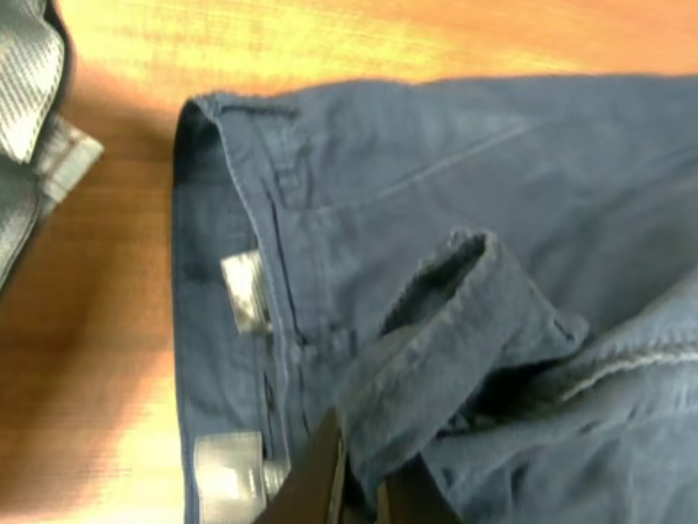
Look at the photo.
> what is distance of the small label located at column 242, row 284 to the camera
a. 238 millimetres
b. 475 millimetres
a. 238 millimetres
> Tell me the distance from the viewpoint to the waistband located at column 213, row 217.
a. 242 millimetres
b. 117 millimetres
a. 242 millimetres
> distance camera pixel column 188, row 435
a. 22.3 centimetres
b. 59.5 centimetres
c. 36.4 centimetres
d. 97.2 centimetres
a. 22.3 centimetres
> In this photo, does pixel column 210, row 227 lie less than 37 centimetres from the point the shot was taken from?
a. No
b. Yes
b. Yes
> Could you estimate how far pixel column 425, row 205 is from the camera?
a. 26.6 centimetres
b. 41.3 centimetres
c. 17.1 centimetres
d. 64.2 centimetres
a. 26.6 centimetres
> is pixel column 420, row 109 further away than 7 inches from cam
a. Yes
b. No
a. Yes
